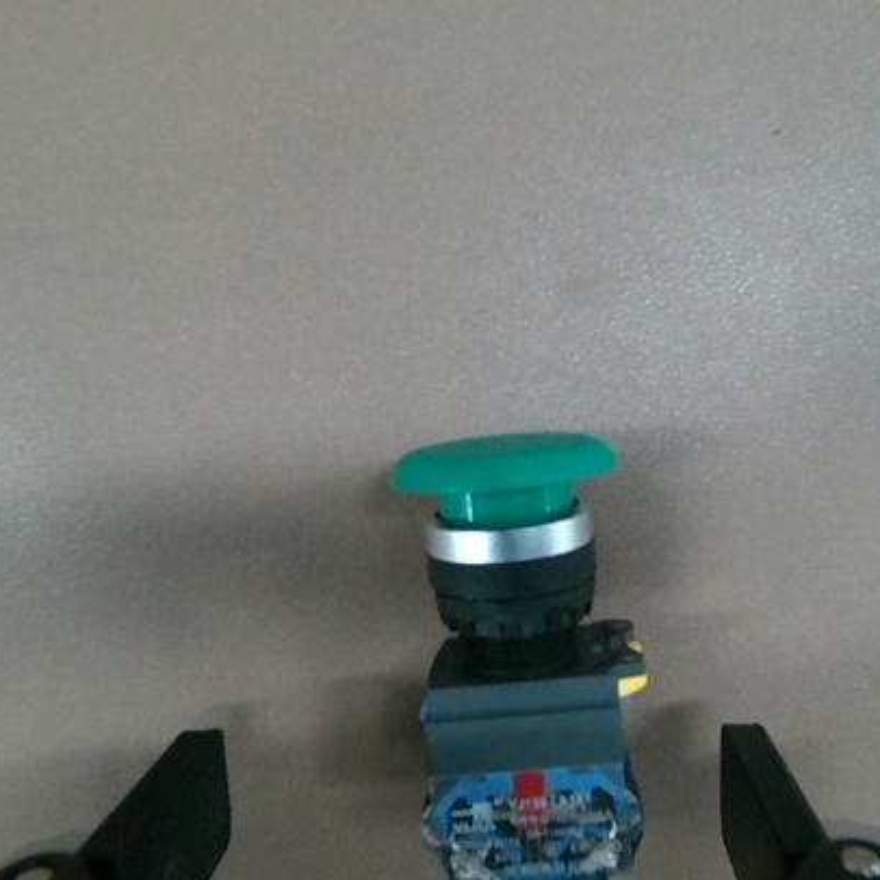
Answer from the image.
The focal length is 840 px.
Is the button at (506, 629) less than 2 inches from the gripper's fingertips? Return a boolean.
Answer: true
